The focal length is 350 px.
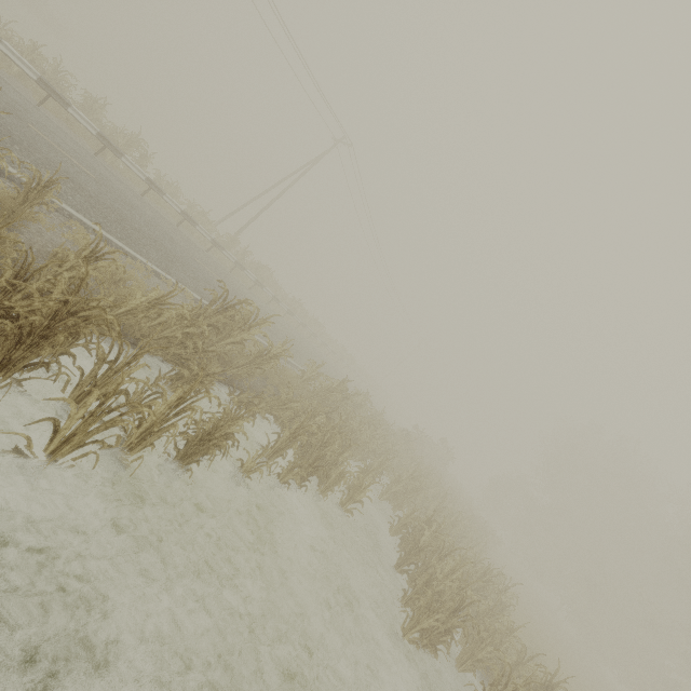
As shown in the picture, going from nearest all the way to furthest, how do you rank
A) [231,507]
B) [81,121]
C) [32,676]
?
[32,676]
[231,507]
[81,121]

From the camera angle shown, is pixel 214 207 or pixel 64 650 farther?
pixel 214 207

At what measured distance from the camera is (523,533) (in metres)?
34.3

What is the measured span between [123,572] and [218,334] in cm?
448

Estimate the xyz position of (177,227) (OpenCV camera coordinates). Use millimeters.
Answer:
(-8124, -5721, 16719)

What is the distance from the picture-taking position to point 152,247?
10352 mm

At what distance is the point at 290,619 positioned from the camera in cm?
562

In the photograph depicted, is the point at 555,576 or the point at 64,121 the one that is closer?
the point at 64,121

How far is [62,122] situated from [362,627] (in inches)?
748

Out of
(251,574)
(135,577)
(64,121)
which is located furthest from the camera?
(64,121)

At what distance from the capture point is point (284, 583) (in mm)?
6113

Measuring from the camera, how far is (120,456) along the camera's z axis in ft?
15.0

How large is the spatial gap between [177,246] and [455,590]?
1369cm

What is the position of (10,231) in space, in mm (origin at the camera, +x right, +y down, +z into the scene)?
(-5287, -1797, 5449)

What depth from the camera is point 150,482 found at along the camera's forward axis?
17.2 feet

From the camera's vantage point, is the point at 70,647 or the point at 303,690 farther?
the point at 303,690

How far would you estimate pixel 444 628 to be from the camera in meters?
7.38

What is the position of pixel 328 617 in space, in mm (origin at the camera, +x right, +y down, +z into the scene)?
(-307, 4974, 6328)

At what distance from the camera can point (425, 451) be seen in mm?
31750
